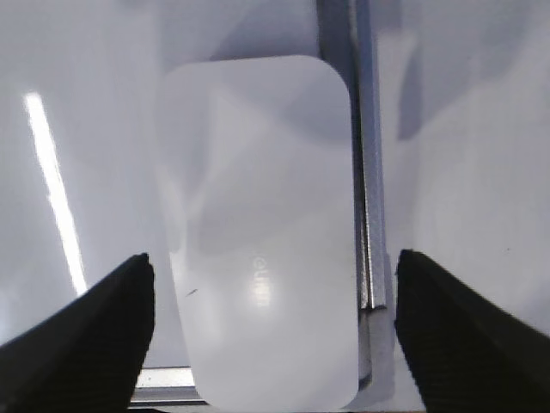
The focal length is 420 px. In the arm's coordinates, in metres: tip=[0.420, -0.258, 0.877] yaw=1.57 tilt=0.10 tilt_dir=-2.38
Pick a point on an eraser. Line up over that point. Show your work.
Eraser: at (258, 231)
Where the gripper would land: (275, 252)
Offset right in the image ≈ -0.005 m
Offset up in the image ≈ 0.006 m
Image right, in the arm's axes = (cos(yaw), sin(yaw)) = (cos(1.57), sin(1.57)) = (0.001, 1.000)
Image up, in the arm's axes = (-sin(yaw), cos(yaw)) = (-1.000, 0.001)
Move = offset right * image right + offset up * image up = -0.005 * (0.001, 1.000) + 0.006 * (-1.000, 0.001) = (-0.006, -0.005) m
Goal = tip + move = (0.420, -0.258) + (-0.006, -0.005) = (0.414, -0.263) m
Distance to move = sqrt((-0.006)^2 + (-0.005)^2) = 0.008 m
Lined up before the move (within 0.02 m)? 0.008 < 0.02, so yes
